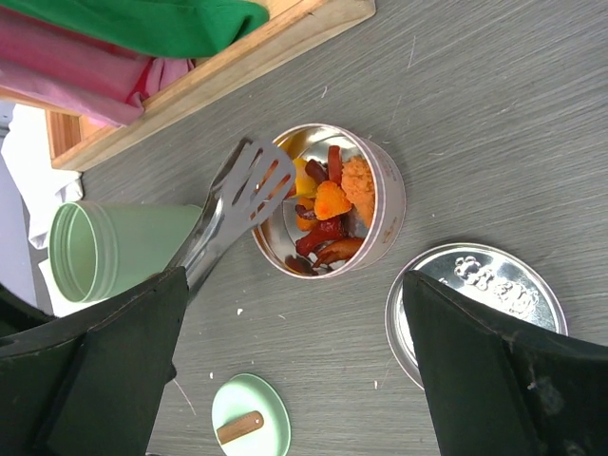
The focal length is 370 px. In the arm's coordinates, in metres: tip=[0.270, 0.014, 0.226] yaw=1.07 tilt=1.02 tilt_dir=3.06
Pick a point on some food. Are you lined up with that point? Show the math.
Food: pixel (357, 180)
Going straight down, the gripper lands at: (431, 256)
Error right in the image ≈ -0.051 m
Error up in the image ≈ 0.066 m
Image right, in the arm's axes = (cos(yaw), sin(yaw)) = (cos(1.07), sin(1.07)) = (0.480, 0.877)
Image up, in the arm's axes = (-sin(yaw), cos(yaw)) = (-0.877, 0.480)
Move = error right × image right + error up × image up = -0.051 × (0.480, 0.877) + 0.066 × (-0.877, 0.480) = (-0.082, -0.013) m
Goal = tip + move = (0.270, 0.014) + (-0.082, -0.013) = (0.188, 0.001) m
Length of the move = √((-0.082)² + (-0.013)²) = 0.083 m
Lined up (within 0.02 m)? 0.083 ≥ 0.02, so no
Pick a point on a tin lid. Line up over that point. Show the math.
Tin lid: pixel (480, 271)
Going straight down, the gripper lands at: (431, 256)
Error right in the image ≈ 0.038 m
Error up in the image ≈ -0.011 m
Image right, in the arm's axes = (cos(yaw), sin(yaw)) = (cos(1.07), sin(1.07)) = (0.480, 0.877)
Image up, in the arm's axes = (-sin(yaw), cos(yaw)) = (-0.877, 0.480)
Move = error right × image right + error up × image up = 0.038 × (0.480, 0.877) + (-0.011) × (-0.877, 0.480) = (0.028, 0.028) m
Goal = tip + move = (0.270, 0.014) + (0.028, 0.028) = (0.298, 0.042) m
Length of the move = √(0.028² + 0.028²) = 0.040 m
Lined up already (within 0.02 m)? 0.040 ≥ 0.02, so no
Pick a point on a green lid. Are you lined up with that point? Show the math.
Green lid: pixel (245, 393)
Going straight down, the gripper lands at: (431, 256)
Error right in the image ≈ -0.208 m
Error up in the image ≈ -0.163 m
Image right, in the arm's axes = (cos(yaw), sin(yaw)) = (cos(1.07), sin(1.07)) = (0.480, 0.877)
Image up, in the arm's axes = (-sin(yaw), cos(yaw)) = (-0.877, 0.480)
Move = error right × image right + error up × image up = -0.208 × (0.480, 0.877) + (-0.163) × (-0.877, 0.480) = (0.043, -0.261) m
Goal = tip + move = (0.270, 0.014) + (0.043, -0.261) = (0.313, -0.247) m
Length of the move = √(0.043² + (-0.261)²) = 0.265 m
Lined up (within 0.02 m)? 0.265 ≥ 0.02, so no
